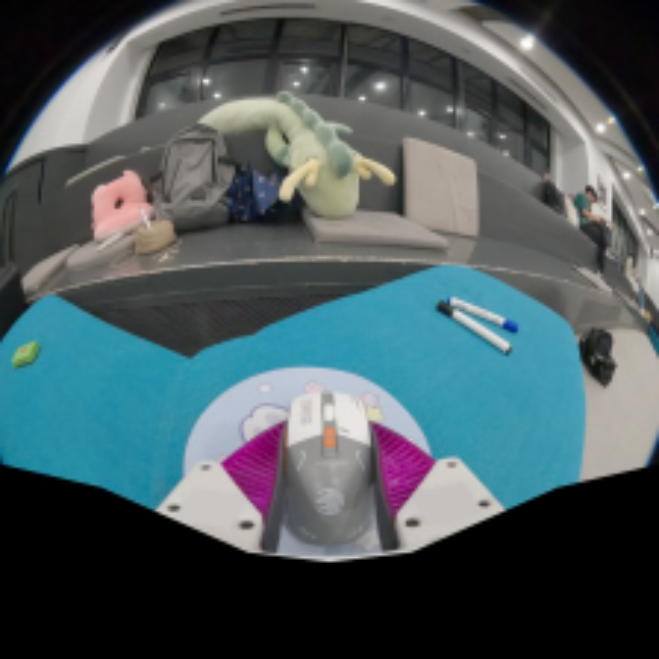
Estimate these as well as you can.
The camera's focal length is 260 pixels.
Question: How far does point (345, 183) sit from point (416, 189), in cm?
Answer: about 45.0cm

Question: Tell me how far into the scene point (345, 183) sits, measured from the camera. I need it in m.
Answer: about 0.748m

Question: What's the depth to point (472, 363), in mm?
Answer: about 296mm

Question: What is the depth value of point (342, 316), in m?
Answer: about 0.377m

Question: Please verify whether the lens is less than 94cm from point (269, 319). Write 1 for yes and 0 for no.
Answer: 1

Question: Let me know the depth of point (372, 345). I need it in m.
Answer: about 0.318m

